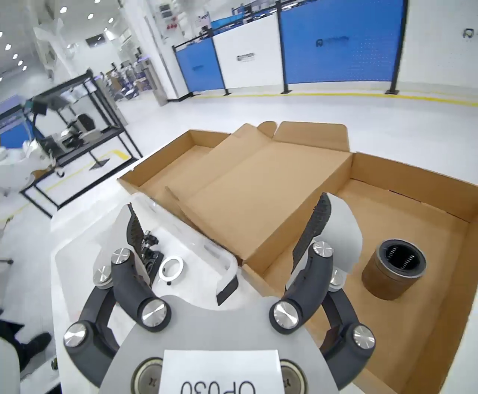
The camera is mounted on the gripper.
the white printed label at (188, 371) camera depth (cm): 4.7
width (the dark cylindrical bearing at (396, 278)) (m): 0.051
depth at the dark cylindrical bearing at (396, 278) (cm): 18.4
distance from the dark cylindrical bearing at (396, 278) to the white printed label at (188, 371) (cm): 24.4
